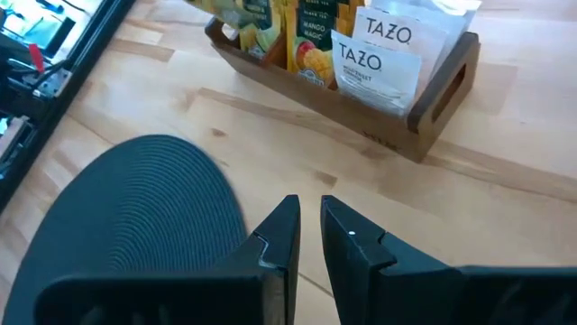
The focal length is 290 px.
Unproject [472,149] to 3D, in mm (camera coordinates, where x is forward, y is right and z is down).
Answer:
(216, 138, -8)

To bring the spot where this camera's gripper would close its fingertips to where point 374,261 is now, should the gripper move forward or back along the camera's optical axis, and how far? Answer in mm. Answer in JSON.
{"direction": "back", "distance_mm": 47}

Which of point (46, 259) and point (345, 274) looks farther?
point (46, 259)

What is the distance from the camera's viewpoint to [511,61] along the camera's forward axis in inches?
8.83

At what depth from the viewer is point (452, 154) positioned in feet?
0.723

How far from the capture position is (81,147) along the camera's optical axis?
0.453 m

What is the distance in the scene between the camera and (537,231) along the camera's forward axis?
0.183 m

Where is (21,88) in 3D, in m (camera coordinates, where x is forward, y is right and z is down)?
(0.477, -0.438, -0.118)

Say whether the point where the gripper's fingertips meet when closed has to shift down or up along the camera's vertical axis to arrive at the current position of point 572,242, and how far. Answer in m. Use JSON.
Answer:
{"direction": "down", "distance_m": 0.031}

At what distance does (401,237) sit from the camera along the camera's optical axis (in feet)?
0.709

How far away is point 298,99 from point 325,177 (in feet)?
0.274

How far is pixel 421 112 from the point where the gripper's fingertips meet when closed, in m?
0.114

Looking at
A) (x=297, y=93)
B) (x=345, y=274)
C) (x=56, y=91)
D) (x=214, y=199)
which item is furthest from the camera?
(x=56, y=91)

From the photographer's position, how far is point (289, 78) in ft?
0.836

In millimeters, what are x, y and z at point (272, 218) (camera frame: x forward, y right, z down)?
(84, -4, 16)

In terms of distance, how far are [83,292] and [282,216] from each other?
0.184 feet

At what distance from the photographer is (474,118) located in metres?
0.222

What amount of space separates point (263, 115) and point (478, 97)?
196mm

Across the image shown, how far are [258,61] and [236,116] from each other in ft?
0.242

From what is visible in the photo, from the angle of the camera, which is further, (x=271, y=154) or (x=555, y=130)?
(x=271, y=154)

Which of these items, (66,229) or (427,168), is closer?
(427,168)

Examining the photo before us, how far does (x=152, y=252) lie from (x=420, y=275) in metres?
0.325

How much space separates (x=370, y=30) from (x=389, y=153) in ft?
0.319

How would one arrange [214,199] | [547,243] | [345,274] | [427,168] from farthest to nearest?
[214,199]
[427,168]
[547,243]
[345,274]

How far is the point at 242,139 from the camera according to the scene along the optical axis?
0.316 m

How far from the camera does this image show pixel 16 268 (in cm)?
41.7

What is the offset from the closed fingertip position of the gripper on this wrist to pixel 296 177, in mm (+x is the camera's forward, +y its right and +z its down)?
(163, -2, -3)
